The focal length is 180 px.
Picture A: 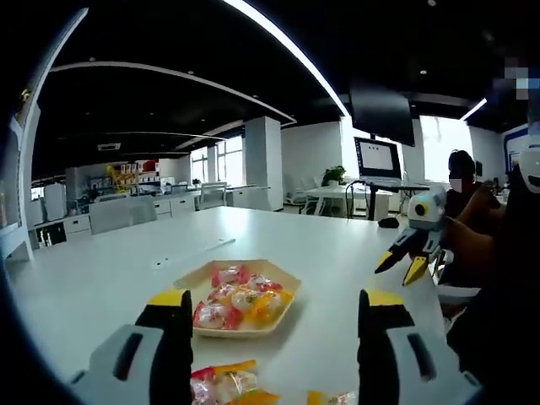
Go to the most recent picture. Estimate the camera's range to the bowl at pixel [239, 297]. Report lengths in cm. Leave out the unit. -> 21.5
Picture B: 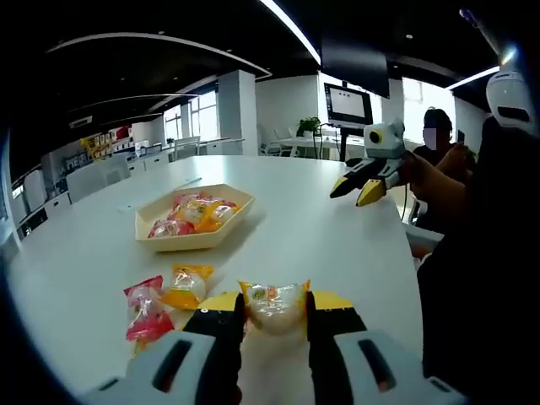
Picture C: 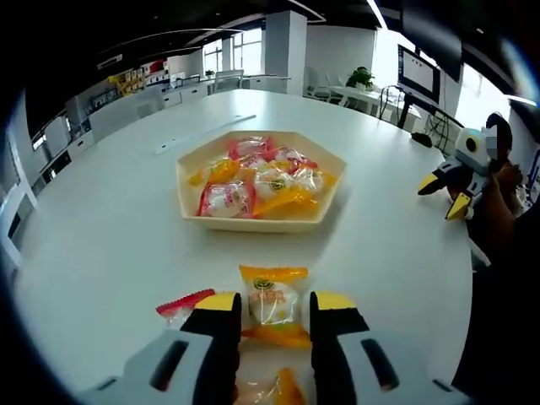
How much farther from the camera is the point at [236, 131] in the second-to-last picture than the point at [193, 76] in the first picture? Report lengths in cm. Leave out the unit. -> 188.9
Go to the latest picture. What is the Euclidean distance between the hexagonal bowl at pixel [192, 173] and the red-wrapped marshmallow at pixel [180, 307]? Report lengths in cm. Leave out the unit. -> 17.8
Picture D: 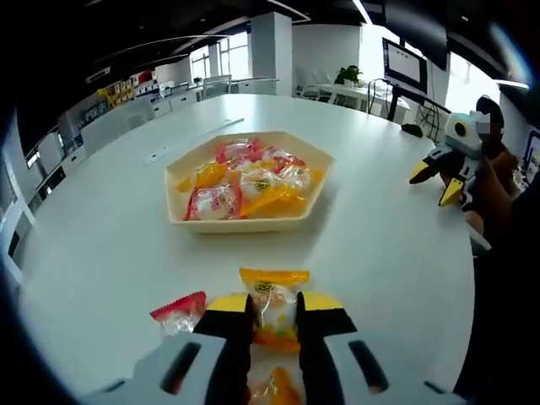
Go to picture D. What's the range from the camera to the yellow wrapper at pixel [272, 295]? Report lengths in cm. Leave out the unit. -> 9.9
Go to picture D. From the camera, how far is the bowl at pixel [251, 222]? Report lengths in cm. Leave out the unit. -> 14.1
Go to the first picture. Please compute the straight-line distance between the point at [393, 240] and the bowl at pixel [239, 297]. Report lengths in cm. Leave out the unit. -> 48.9
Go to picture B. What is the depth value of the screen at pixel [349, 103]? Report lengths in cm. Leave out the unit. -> 82.0
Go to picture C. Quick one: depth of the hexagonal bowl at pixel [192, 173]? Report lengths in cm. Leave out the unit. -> 22.5
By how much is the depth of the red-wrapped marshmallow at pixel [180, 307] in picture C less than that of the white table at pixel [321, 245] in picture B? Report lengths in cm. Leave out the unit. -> 11.9
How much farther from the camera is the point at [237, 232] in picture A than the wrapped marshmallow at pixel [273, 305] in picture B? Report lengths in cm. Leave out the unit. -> 55.2
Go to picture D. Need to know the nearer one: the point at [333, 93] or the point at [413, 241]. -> point at [413, 241]
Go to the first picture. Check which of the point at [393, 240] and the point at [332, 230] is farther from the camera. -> point at [332, 230]
